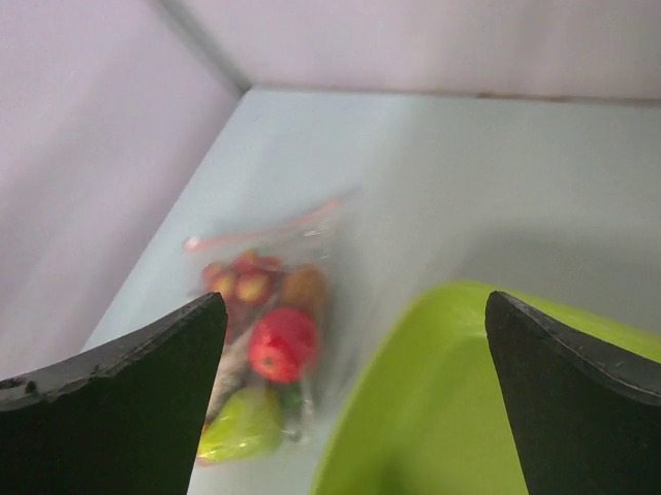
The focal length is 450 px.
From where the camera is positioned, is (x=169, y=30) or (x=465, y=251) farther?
(x=169, y=30)

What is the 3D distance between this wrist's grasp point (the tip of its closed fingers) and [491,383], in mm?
323

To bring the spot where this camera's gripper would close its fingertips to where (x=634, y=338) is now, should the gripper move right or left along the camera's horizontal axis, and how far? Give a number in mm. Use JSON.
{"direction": "right", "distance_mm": 213}

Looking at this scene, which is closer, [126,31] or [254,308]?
[254,308]

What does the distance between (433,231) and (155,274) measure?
47.9 centimetres

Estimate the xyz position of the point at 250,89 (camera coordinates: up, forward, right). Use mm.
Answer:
(321, 911, -161)

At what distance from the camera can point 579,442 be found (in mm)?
84

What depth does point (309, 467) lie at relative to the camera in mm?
470

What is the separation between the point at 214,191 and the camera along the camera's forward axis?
2.584ft

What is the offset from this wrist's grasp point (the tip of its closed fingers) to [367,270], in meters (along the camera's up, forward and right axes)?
(-0.011, 0.402, 0.038)

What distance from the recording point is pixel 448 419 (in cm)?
41.9

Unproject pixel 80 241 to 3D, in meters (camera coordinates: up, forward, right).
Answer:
(0.009, 0.774, -0.423)

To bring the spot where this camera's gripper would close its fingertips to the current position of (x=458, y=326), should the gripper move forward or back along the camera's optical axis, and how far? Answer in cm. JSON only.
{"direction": "forward", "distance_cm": 28.9}

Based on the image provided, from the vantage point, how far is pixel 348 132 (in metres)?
0.690

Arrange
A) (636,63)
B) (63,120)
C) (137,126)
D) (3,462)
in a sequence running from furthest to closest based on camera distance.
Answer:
(137,126) → (63,120) → (636,63) → (3,462)

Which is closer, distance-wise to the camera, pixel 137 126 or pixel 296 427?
pixel 296 427

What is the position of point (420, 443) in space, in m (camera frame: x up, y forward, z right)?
(-0.190, 0.422, 0.088)

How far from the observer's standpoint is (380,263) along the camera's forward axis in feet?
1.795

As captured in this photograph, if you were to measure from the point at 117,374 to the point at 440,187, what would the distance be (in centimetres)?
51.5

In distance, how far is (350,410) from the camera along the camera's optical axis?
0.398 metres

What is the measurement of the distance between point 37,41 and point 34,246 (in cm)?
30.7

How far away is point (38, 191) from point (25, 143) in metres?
0.073

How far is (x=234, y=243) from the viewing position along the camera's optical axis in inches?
27.39

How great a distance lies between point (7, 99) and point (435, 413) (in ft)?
2.338

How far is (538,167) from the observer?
1.643 feet

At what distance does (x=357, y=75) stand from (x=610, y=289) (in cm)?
48.9

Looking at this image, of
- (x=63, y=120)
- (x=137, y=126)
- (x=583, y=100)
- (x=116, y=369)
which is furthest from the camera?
(x=137, y=126)
